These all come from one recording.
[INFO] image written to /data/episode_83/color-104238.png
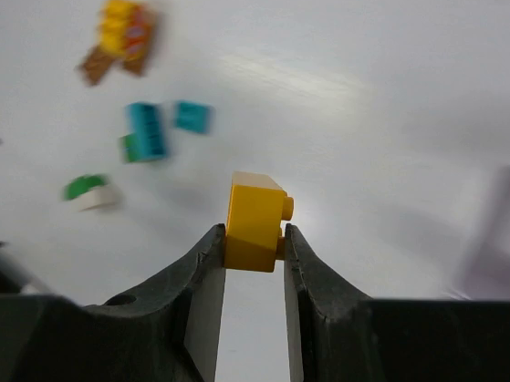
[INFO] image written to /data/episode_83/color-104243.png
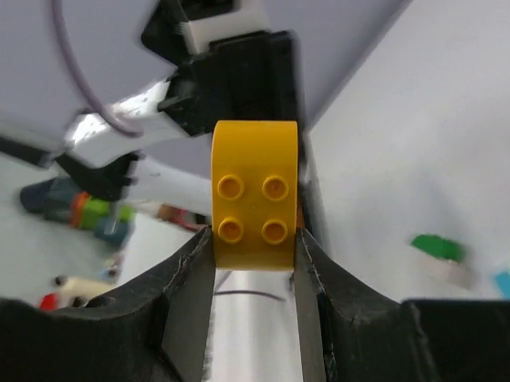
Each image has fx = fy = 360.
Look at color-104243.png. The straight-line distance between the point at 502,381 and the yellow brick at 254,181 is 106 mm.
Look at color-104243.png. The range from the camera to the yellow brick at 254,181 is 131 mm.
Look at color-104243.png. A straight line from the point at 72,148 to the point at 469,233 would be 513 mm long.
